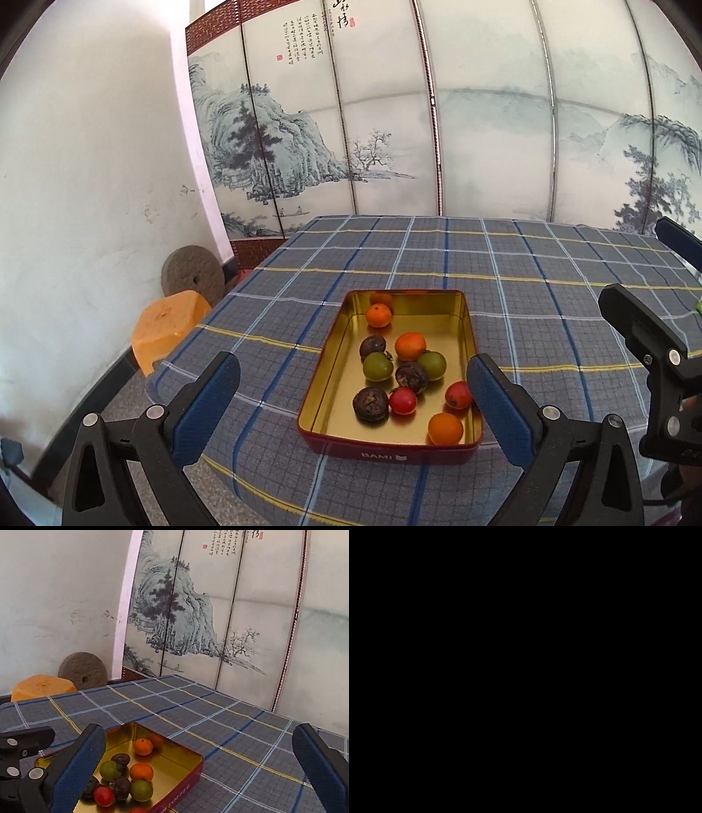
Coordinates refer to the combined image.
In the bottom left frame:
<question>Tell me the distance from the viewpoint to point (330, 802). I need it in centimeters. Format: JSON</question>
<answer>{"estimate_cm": 6.0}</answer>
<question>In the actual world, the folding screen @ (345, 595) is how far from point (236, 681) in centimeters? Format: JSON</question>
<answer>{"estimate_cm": 77.9}</answer>
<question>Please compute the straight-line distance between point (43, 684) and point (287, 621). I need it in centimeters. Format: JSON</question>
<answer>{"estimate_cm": 126.4}</answer>
